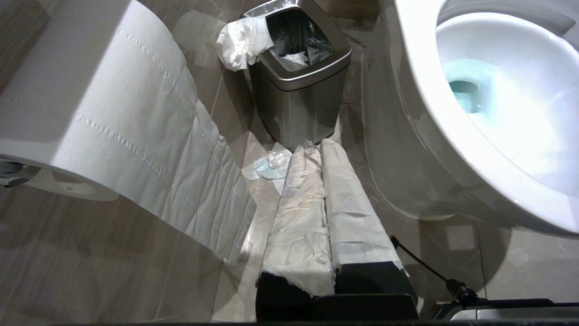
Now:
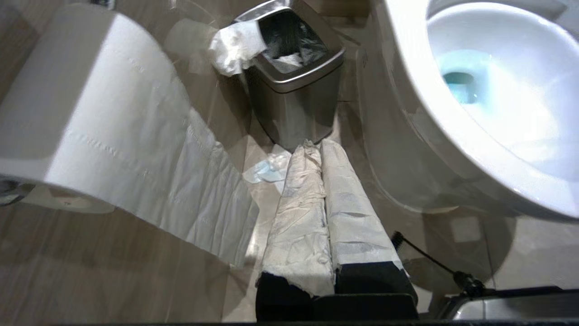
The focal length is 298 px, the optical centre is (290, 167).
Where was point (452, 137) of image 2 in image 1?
[455, 145]
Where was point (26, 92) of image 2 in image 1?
[36, 73]
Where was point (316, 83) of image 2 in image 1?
[321, 84]
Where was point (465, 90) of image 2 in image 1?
[469, 99]
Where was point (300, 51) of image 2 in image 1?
[306, 50]
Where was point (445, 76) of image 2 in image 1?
[450, 83]
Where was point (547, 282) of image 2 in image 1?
[538, 295]
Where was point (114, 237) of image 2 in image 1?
[112, 226]
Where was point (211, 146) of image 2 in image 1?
[215, 140]
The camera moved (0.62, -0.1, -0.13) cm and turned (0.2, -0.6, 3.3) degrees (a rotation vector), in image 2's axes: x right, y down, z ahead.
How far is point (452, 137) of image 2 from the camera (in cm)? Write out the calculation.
Match in image 1: (455, 145)
Lens distortion: small
With the camera's turn undone = (455, 145) rotated by (-0.2, 0.6, -3.3) degrees = (458, 136)
Shift in x = 458 − 452 = 6 px, too small to triangulate
Estimated depth ≈ 34.8 cm
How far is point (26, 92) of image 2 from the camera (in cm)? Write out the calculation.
Match in image 1: (36, 73)
Lens distortion: small
With the camera's turn undone = (36, 73) rotated by (-0.2, 0.6, -3.3) degrees = (37, 90)
Shift in x = 37 − 26 = 11 px
Pixels from centre = 37 − 290 = -253 px
Depth = (focal length × move right − pixels from centre × move ahead) ÷ shift = (298 × 0.62 − (-253) × (-0.13)) ÷ 11 = (184.76 − 32.89) ÷ 11 = 151.87 ÷ 11 = 13.8 cm
